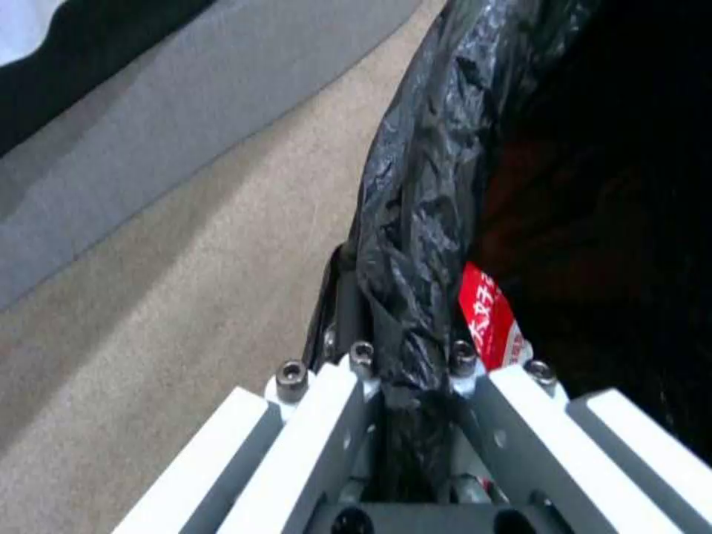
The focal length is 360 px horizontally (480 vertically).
(1) How far is pixel (205, 179) from me, looking through this camera?
a. 11.0 in b. 22.2 in
Solution: b
(2) I'd like the distance from the camera to pixel (179, 354).
a. 18.0 in b. 29.4 in
Solution: a
(3) camera to pixel (598, 208) distance pls
a. 8.5 in b. 15.4 in
Solution: a
(4) Estimate the camera's range to pixel (116, 279).
a. 6.0 in b. 19.0 in c. 3.4 in d. 10.7 in
Solution: b
(5) I need the actual distance from pixel (188, 317) to pixel (298, 320), not the on-screen one.
a. 2.7 in b. 1.3 in c. 5.7 in d. 0.6 in
Solution: c
